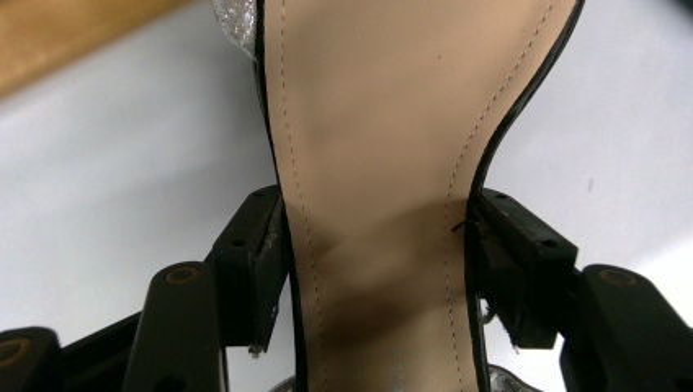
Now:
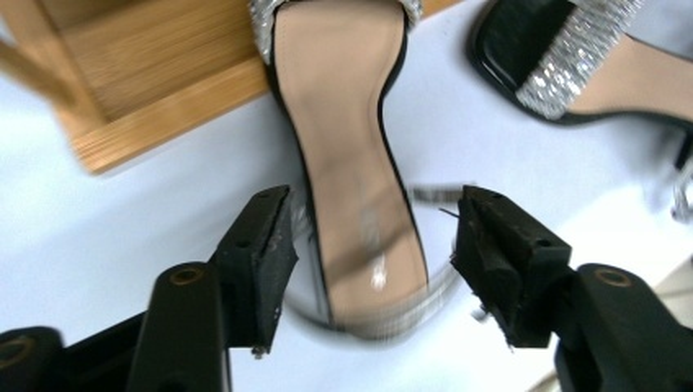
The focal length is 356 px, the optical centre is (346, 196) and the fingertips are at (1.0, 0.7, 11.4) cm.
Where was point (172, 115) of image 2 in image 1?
[73, 15]
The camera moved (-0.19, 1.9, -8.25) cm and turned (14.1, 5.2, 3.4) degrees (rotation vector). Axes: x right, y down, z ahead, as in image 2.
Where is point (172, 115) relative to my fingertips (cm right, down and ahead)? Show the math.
In image 1: (73, 15)
Lens distortion: small
Corrected for the turn = (73, 15) rotated by (-14.1, -5.2, -3.4) degrees = (37, 122)
Disparity in x = 37 − 172 = -135 px
Pixels from centre = 37 − 346 = -309 px
Depth = (focal length × move right − pixels from centre × move ahead) / disparity = (356 × (-0.19) − (-309) × (-8.25)) / (-135) = (-67.64 − 2549.25) / (-135) = -2616.89 / (-135) = 19.4 cm
Right of the camera = (x − centre x) × depth / focal length = (172 − 346) × 19.4 / 356 = -9.5 cm
Down from the camera = (y − centre y) × depth / focal length = (115 − 196) × 19.4 / 356 = -4.4 cm
From the fingertips = (right, down, depth) − fingertips = (-9.5, -4.4, 19.4) − (1.0, 0.7, 11.4) = (-10.5, -5.1, 8.0) cm
Between the fingers? no
